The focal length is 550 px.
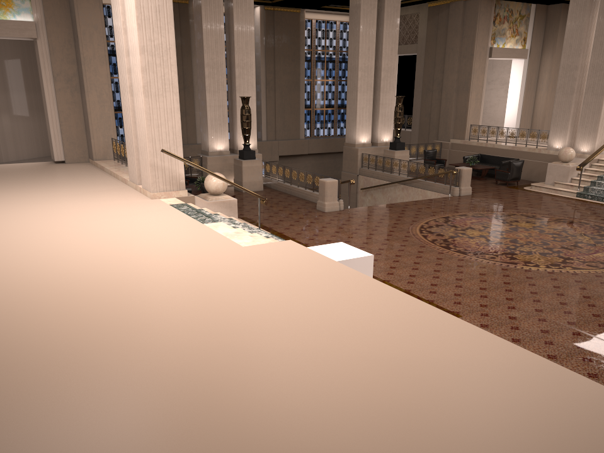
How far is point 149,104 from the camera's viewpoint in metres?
10.8

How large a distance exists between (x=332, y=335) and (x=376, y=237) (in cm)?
739

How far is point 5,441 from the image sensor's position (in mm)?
3365

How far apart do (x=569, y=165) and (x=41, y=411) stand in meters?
17.5

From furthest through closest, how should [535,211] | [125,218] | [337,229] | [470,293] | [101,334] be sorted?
1. [535,211]
2. [337,229]
3. [125,218]
4. [470,293]
5. [101,334]

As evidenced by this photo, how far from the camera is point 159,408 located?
12.3ft

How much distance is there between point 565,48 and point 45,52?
15.7 meters

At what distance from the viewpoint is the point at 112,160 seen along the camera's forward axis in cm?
1594

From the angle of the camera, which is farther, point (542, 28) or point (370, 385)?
point (542, 28)

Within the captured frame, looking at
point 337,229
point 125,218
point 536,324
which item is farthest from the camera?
point 337,229

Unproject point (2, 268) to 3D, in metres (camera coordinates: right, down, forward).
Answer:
(-3.66, 0.52, 6.80)

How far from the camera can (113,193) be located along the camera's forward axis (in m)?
11.8

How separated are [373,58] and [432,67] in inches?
180

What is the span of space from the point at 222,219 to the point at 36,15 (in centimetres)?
929

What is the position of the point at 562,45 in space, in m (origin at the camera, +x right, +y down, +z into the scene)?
(11.04, -7.62, 24.63)

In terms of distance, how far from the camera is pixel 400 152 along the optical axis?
20312mm

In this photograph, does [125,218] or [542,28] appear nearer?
[125,218]

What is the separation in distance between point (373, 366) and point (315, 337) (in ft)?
2.37

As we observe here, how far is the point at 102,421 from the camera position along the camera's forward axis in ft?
11.8

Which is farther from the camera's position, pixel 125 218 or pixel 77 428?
pixel 125 218

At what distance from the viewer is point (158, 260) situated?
716cm

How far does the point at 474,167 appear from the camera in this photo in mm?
20063

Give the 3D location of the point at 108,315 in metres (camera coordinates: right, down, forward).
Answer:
(-1.90, 0.87, 5.36)
